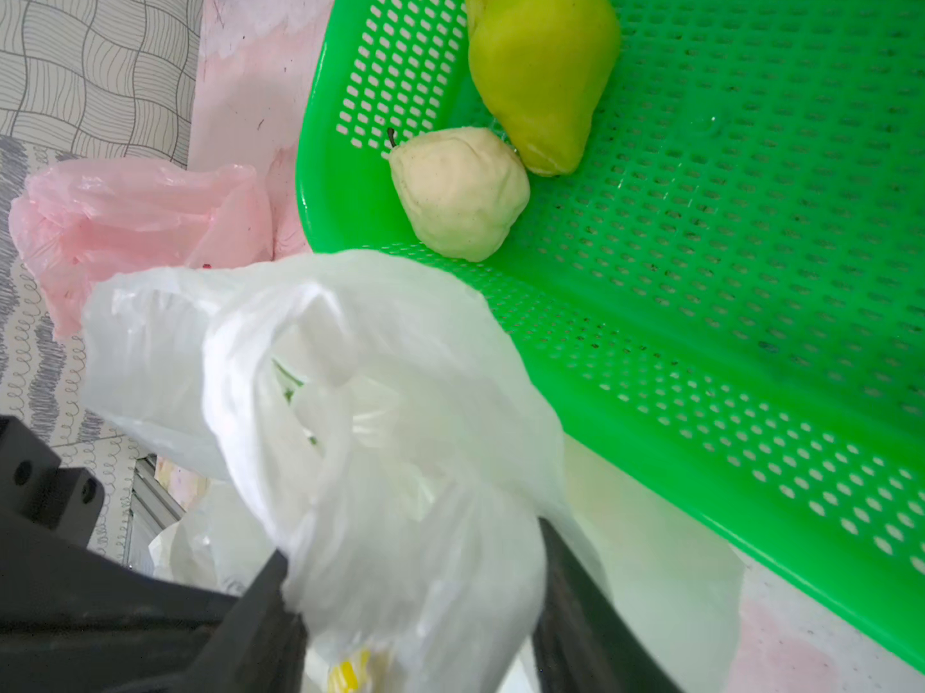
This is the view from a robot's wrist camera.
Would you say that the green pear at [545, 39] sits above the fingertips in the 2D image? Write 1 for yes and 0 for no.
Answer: 1.
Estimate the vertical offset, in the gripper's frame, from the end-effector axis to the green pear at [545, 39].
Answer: Go 3.9 inches up.
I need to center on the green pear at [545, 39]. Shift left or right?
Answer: It's right for the green pear at [545, 39].
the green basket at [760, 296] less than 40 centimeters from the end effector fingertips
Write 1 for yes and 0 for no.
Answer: 1
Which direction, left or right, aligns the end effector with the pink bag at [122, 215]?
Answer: Looks like left.
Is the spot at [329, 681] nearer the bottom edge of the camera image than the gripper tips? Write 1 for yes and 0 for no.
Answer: 1.
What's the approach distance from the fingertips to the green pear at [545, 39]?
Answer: Estimated 6.6 inches.
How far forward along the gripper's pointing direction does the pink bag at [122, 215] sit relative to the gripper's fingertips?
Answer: 10.7 inches.
